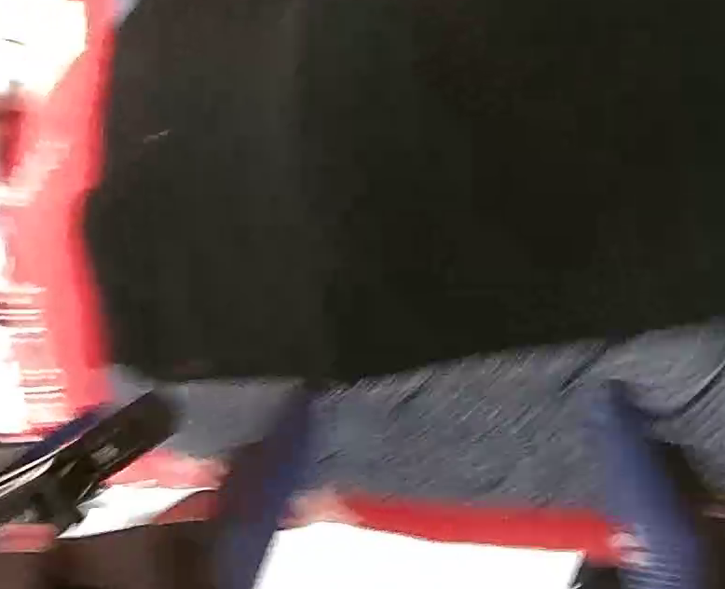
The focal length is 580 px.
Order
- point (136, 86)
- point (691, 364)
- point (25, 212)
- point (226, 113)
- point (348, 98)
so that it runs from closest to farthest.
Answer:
point (691, 364) → point (348, 98) → point (226, 113) → point (136, 86) → point (25, 212)

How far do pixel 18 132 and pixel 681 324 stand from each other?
0.760m

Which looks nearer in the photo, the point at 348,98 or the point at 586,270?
the point at 586,270

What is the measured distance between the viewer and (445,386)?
0.174 m

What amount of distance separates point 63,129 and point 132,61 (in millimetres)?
229

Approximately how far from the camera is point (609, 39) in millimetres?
129

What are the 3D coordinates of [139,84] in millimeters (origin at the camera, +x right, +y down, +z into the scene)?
(-142, -124, 321)

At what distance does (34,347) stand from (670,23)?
2.191ft

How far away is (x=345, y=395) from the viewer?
205 mm

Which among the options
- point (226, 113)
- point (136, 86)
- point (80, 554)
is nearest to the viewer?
point (80, 554)

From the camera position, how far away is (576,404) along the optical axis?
0.477 feet

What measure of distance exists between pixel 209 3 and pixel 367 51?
13.3 cm

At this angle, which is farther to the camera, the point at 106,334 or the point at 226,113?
the point at 106,334

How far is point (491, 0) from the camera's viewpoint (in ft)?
0.500

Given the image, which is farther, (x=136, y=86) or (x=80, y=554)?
(x=136, y=86)

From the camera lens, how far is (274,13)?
0.225m

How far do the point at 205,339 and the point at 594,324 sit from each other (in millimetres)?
186

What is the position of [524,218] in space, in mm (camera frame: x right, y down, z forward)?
(44, -20, 151)

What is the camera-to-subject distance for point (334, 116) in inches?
7.83

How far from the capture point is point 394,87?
179mm

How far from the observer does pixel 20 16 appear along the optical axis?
0.545 meters

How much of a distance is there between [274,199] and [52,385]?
46.6cm

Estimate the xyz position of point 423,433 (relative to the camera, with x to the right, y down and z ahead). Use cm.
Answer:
(1.9, 4.5, 18.3)
